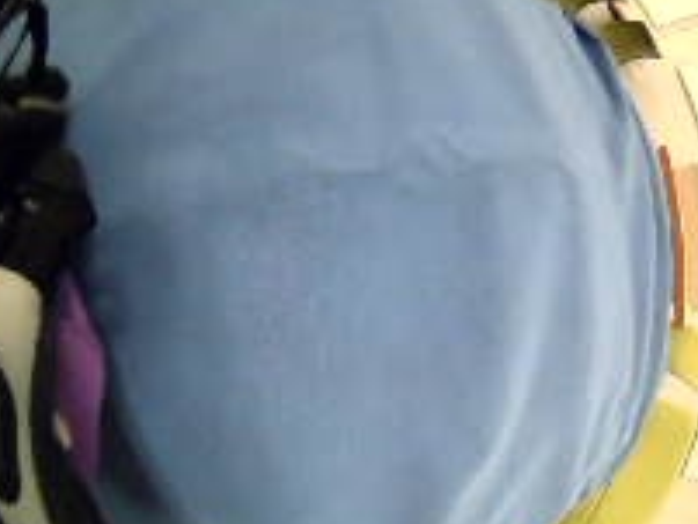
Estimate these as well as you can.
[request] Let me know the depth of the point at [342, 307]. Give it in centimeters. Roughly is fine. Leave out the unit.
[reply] 7
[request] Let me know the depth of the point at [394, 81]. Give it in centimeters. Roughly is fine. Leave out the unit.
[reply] 8
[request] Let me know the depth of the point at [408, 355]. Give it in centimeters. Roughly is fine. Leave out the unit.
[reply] 7
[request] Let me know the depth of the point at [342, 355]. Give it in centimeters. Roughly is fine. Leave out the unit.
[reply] 6
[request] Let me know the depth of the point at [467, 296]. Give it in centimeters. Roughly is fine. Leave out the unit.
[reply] 7
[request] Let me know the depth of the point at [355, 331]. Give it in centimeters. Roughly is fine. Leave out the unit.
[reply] 7
